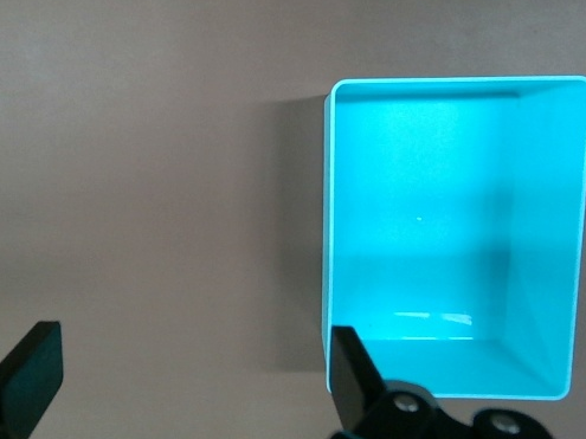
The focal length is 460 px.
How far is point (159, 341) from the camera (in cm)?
57.2
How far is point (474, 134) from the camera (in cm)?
52.3
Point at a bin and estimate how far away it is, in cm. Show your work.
Pixel: (541, 237)
Opposite edges: (323, 235), (581, 238)
Size in pixels = √((581 - 323)² + (238 - 235)²) = 258 px
Physical size ≈ 24.7 cm
Depth = focal length × physical size / size in pixels = 460 × 24.7 / 258 = 44.0 cm
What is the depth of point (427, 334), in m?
0.556
